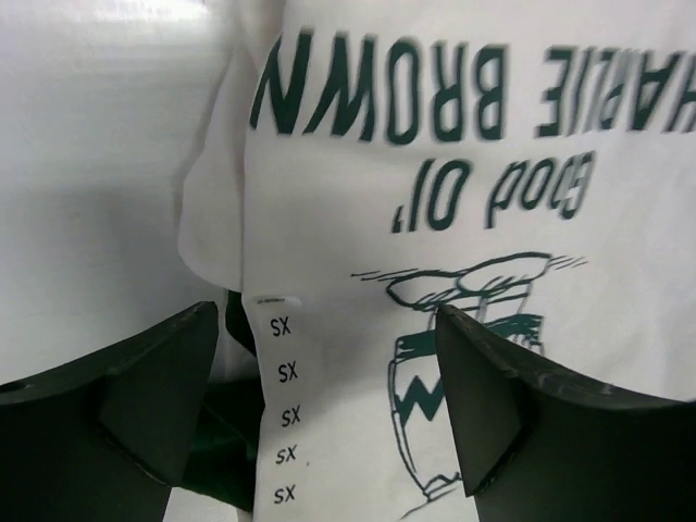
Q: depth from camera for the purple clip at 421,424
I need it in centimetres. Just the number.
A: Not in frame.
Q: How far off is pixel 193,291 from whoever took this picture? I need it in centimetres. Just the number.
A: 17.8
